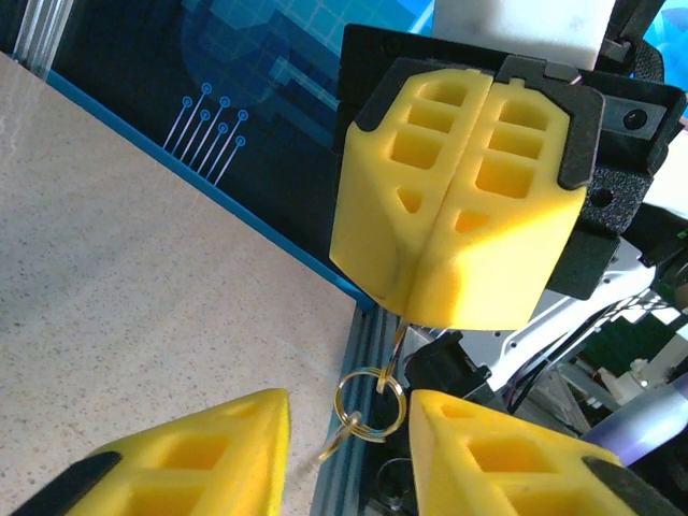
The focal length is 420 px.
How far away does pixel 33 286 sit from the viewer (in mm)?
370

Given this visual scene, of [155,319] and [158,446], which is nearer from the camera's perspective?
[158,446]

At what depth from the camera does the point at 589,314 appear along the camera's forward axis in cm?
42.2

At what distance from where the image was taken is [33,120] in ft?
1.83

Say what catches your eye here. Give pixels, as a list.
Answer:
- key (400, 338)
- small gold ring (371, 403)

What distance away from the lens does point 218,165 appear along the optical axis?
2.454 ft

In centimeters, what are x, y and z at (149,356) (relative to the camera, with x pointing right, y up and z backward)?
(-18.1, -9.2, -38.9)

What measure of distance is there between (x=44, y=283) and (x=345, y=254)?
396mm

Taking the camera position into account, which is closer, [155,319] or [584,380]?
[155,319]

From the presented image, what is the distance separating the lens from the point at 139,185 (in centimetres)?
59.6

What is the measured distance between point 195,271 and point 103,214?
126 mm

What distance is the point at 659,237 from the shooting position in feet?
1.30

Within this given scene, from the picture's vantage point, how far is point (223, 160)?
2.438 feet

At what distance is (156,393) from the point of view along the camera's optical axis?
0.36 metres

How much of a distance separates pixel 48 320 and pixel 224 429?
1.201ft

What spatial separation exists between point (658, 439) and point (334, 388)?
532mm

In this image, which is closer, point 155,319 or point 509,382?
point 155,319

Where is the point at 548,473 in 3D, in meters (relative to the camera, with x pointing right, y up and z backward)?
(0.029, -0.031, -0.059)
